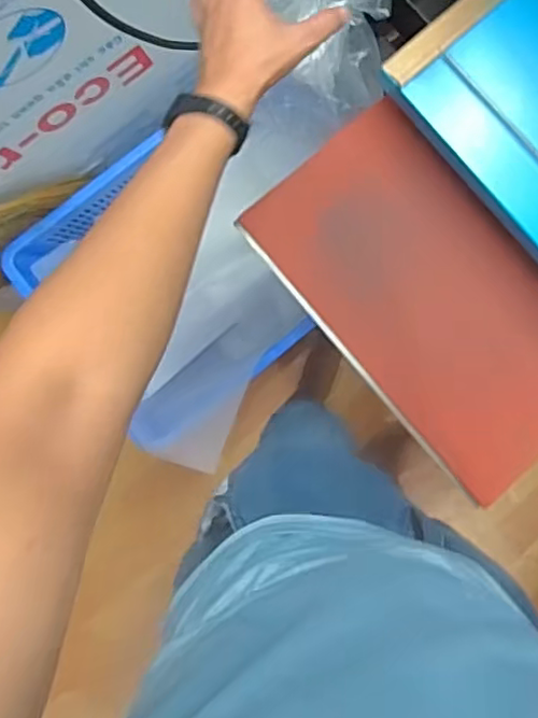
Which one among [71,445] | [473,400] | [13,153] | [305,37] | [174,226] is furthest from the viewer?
[13,153]

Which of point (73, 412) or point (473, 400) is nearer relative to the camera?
point (73, 412)

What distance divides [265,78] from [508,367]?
1.328 feet

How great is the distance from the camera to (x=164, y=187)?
1.461ft

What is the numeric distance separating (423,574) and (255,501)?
0.690 ft

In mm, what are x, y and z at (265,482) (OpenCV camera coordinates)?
(2, 110, 680)

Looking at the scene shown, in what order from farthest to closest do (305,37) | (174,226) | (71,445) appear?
(305,37) > (174,226) > (71,445)

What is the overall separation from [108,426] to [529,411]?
48.3 cm

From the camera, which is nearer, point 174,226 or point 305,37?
point 174,226

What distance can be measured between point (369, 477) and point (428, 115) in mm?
385

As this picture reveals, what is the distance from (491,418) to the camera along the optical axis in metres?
0.717

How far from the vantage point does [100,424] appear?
378 mm

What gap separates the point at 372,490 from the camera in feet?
2.298

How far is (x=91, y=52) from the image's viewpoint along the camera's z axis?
87.7 centimetres

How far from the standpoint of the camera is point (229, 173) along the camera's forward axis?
1242 mm

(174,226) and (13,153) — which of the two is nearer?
(174,226)

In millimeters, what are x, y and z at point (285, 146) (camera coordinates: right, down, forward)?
(31, -411, 1235)

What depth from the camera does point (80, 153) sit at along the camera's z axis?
3.673 feet

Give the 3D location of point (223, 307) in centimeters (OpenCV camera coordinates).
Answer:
(-8.1, -10.8, 130.1)

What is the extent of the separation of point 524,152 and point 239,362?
0.808m

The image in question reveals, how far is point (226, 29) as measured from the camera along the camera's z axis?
1.626 ft

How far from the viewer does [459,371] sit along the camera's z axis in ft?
2.335

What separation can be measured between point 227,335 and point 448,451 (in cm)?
67.2
